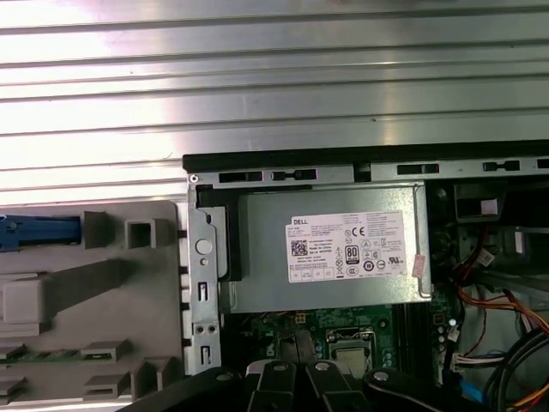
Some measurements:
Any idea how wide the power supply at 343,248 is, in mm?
77

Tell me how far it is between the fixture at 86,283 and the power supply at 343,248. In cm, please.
22.8

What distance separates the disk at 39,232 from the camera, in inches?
10.8

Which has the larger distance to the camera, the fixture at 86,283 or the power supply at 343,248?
fixture

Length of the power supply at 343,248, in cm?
12.0

